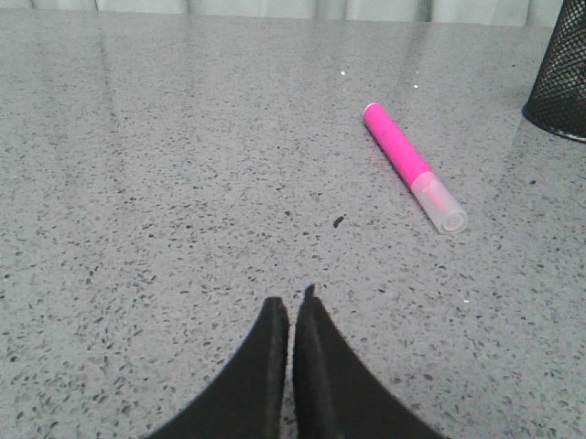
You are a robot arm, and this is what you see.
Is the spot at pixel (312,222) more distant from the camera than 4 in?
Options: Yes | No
Yes
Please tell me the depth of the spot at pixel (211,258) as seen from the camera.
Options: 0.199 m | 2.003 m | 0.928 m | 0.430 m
0.199 m
